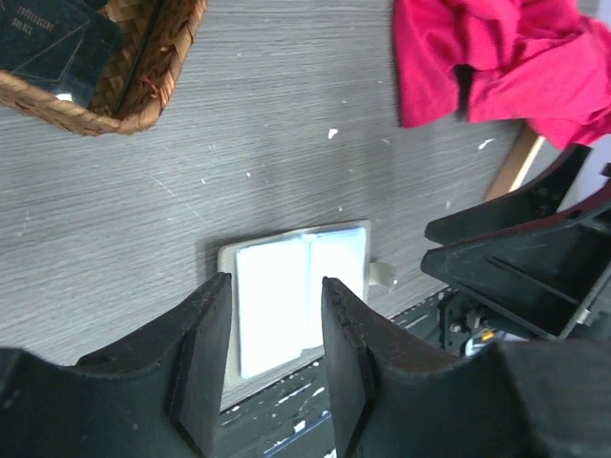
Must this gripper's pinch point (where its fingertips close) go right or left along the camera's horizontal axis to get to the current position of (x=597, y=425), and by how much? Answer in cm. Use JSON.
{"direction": "right", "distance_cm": 3.3}

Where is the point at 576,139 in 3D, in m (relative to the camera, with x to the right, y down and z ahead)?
(0.293, -0.097, 0.461)

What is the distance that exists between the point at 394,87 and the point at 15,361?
1.214 feet

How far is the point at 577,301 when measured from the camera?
0.22 metres

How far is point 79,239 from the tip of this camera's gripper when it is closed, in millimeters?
138

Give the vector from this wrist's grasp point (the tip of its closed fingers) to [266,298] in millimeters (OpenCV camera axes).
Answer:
(-17, 32, 151)

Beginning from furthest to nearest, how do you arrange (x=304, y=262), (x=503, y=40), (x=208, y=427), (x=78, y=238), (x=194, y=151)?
(x=503, y=40), (x=304, y=262), (x=194, y=151), (x=78, y=238), (x=208, y=427)

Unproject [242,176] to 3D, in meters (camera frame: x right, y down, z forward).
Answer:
(-0.043, -0.036, 0.283)

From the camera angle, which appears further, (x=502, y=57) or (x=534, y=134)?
(x=534, y=134)

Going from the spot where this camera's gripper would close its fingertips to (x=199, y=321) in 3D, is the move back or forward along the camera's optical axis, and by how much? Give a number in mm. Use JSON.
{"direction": "back", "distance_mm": 55}

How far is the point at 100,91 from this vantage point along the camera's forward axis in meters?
0.21

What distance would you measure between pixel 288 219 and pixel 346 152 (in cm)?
7.6

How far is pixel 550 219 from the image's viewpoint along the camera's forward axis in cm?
22.0

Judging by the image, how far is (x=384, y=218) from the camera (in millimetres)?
386

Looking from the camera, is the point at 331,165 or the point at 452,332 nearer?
the point at 331,165

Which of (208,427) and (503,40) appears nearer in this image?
(208,427)

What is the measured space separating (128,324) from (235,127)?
144 millimetres

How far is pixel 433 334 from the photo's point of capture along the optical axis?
477mm

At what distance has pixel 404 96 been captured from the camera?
36.1 cm

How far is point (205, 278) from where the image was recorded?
0.915 feet

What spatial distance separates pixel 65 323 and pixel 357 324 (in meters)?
0.20

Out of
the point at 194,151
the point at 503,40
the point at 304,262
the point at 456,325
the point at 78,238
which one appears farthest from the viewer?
the point at 456,325

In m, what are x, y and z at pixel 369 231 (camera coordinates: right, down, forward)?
(0.057, 0.002, 0.376)

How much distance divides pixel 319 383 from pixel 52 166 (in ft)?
0.91

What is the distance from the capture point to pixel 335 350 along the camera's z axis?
0.10m

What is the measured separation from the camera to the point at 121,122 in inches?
6.00

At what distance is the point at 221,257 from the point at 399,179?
193mm
